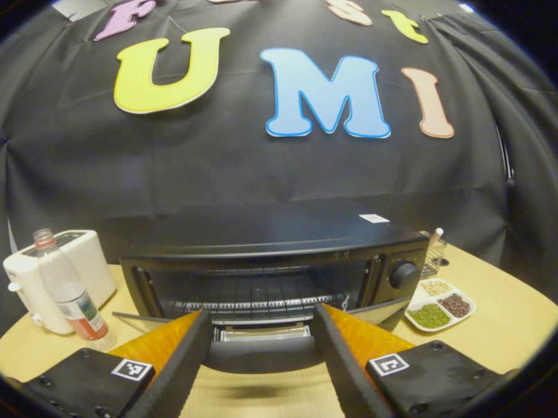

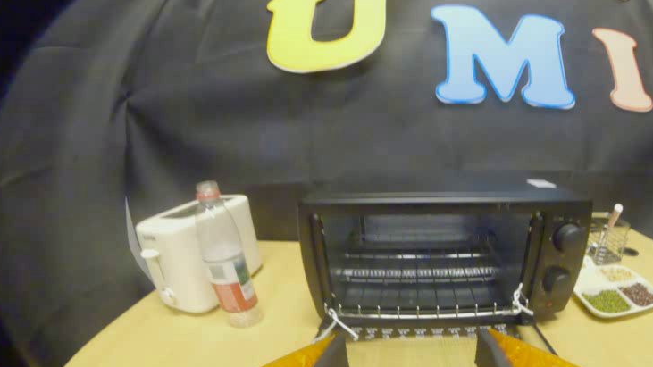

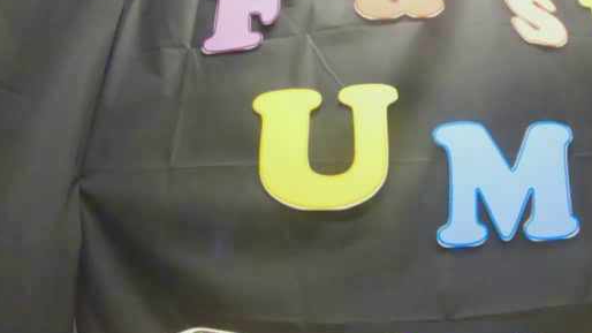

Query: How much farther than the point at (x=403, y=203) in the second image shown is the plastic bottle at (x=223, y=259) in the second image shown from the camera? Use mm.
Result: About 72mm further away.
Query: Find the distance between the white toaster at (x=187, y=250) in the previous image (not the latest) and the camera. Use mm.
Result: Roughly 402mm from the viewpoint.
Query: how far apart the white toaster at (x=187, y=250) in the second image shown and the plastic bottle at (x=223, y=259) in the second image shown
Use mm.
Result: Around 87mm.
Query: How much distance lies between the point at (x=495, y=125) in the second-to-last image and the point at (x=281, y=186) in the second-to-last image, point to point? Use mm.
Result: Approximately 537mm.
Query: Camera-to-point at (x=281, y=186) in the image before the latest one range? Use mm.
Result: It's 708mm away.
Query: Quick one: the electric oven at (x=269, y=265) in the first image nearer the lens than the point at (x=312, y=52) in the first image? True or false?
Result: true
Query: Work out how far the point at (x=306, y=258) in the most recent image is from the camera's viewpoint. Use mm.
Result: The depth is 808mm.
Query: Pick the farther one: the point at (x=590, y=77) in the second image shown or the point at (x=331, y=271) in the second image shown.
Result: That's the point at (x=590, y=77) in the second image shown.
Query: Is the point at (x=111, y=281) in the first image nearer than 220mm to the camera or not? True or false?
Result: false
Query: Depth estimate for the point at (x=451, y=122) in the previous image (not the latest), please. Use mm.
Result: Roughly 584mm from the viewpoint.
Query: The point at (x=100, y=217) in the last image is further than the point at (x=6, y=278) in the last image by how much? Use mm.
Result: 309mm behind.
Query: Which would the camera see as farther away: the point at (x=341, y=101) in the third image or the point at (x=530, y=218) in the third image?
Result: The more distant is the point at (x=341, y=101) in the third image.
